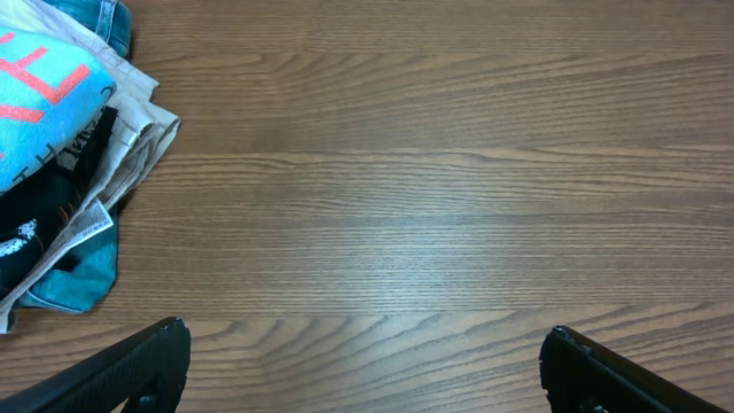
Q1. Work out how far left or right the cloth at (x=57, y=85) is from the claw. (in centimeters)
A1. left: 18.9 cm

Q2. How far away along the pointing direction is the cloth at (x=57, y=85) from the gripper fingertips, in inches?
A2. about 6.4 in

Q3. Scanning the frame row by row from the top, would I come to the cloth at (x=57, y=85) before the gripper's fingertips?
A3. yes

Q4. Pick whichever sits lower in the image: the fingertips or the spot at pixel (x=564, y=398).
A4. the spot at pixel (x=564, y=398)

